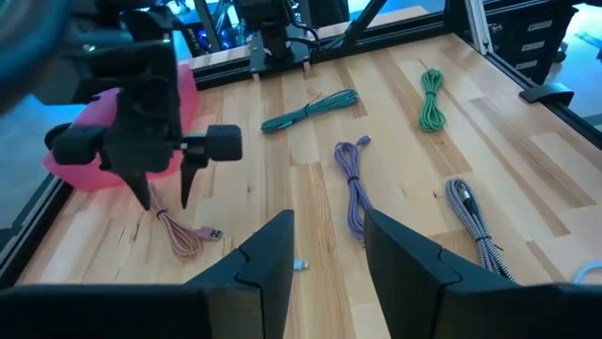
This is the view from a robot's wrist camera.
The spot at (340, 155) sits 41 cm from the camera.
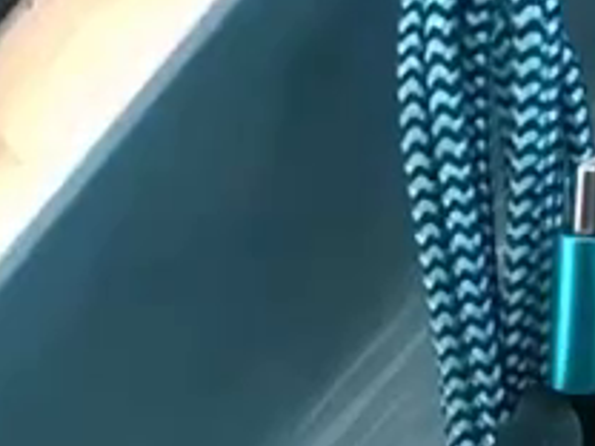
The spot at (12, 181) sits 24 cm from the camera.
